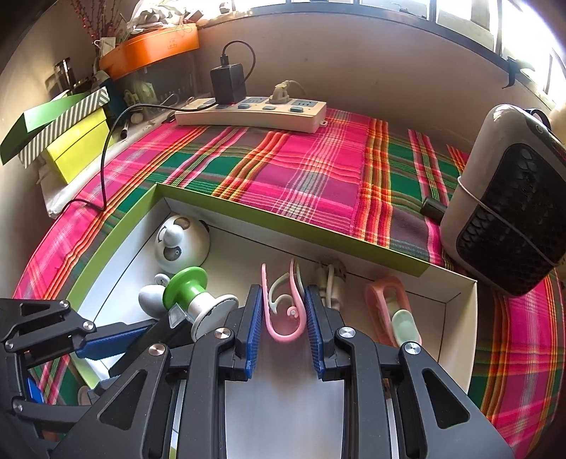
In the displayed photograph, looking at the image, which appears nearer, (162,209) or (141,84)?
(162,209)

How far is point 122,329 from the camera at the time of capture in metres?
0.088

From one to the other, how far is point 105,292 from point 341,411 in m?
0.181

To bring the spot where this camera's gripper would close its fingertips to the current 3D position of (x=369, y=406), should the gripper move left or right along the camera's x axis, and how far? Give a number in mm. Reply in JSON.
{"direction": "right", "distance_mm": 23}

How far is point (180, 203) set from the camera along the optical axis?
160mm

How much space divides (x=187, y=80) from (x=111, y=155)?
27.6 cm

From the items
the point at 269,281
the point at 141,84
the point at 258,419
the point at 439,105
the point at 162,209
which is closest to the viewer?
the point at 258,419

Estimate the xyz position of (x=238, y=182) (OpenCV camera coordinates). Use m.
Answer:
(-0.041, -0.052, 0.200)

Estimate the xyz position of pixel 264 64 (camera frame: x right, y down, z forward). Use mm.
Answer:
(-37, -369, 357)

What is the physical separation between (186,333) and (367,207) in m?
0.163

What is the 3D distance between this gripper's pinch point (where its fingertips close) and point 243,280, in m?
0.028

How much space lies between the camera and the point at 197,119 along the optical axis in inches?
11.87

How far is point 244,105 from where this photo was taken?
0.274m

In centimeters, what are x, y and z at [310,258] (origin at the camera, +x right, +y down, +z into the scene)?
(1.8, 1.4, 13.8)

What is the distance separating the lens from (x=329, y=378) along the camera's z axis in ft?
0.216

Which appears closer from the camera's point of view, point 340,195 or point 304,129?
point 340,195

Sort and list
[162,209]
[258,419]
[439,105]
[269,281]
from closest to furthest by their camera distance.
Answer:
[258,419] < [269,281] < [162,209] < [439,105]

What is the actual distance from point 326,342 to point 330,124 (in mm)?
299

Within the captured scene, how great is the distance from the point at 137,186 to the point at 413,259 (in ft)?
0.910

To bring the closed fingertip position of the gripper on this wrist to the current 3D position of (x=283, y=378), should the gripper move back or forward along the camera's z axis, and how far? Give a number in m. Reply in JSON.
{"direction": "back", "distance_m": 0.029}

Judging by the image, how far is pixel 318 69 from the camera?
32.6 centimetres

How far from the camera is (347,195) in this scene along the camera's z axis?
0.608 feet

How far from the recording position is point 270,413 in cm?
8.8

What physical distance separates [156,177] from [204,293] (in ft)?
0.610

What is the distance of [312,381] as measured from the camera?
98 mm

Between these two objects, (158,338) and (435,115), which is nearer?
(158,338)

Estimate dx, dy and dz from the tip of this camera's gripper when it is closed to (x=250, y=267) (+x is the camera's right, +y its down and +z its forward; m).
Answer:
(-0.022, -0.016, 0.013)
